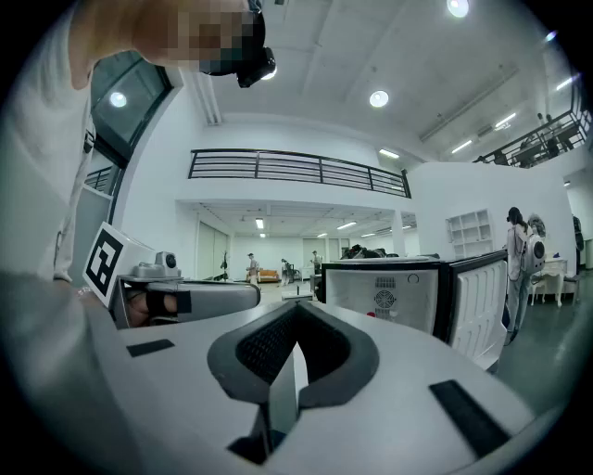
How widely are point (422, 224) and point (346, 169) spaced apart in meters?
2.551

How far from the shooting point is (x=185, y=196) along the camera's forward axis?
2408mm

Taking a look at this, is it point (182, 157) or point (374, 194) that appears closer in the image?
point (182, 157)

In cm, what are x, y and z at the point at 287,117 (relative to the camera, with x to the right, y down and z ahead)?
(-23.2, -304.7, 305.7)

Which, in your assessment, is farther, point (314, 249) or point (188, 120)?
point (314, 249)

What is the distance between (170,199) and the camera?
213.7 centimetres

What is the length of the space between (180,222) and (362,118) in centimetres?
524.0

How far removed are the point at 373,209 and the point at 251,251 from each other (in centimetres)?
490.2

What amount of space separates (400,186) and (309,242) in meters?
4.204

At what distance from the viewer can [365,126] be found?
321.0 cm

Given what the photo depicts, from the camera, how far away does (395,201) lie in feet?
10.750

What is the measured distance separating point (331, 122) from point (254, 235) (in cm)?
499.3

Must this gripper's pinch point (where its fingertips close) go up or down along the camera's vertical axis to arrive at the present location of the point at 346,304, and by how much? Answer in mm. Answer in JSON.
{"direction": "down", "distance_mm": 285}

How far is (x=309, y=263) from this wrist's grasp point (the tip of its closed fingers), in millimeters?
6336

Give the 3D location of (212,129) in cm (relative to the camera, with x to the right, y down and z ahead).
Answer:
(-221.3, -275.9, 287.9)

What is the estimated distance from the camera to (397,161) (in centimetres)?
390.1

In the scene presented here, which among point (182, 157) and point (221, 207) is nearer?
point (182, 157)

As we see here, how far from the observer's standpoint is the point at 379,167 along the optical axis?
11.705 feet

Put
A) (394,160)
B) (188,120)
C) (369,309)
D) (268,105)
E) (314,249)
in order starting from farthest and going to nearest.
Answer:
(314,249) > (394,160) > (268,105) > (188,120) > (369,309)

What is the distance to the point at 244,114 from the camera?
2.867m

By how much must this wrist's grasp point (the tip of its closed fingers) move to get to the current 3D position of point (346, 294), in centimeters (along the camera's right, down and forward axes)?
(24.7, 23.5, 51.3)

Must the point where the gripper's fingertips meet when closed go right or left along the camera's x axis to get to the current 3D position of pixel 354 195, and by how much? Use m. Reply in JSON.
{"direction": "right", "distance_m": 1.342}

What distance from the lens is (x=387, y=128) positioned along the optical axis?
124.11 inches

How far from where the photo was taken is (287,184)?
9.198 ft

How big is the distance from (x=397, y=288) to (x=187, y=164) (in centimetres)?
397.9

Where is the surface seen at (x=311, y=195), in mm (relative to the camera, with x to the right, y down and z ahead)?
(317, -809, 2865)

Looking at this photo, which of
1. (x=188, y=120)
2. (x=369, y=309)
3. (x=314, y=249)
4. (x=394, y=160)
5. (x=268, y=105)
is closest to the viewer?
(x=369, y=309)
